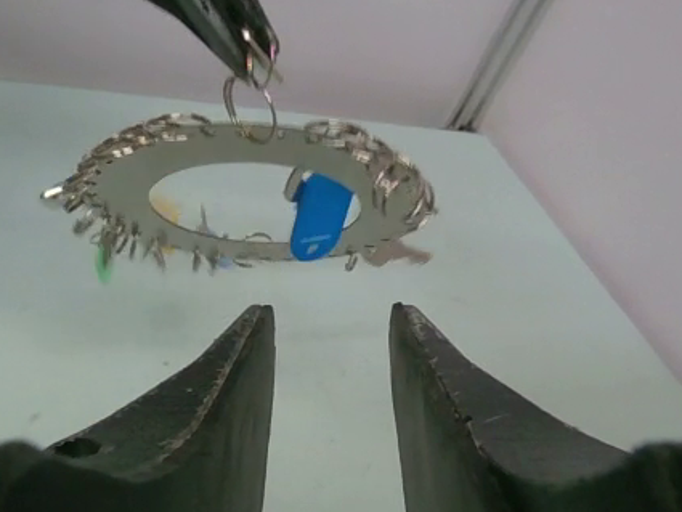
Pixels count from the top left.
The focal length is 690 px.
direct distance the surface at (623, 175)–the surface at (355, 276) (millimetres)	341
depth to the surface at (626, 223) (millimetres)	753
the surface at (352, 177) depth from viewpoint (millimetres)	229
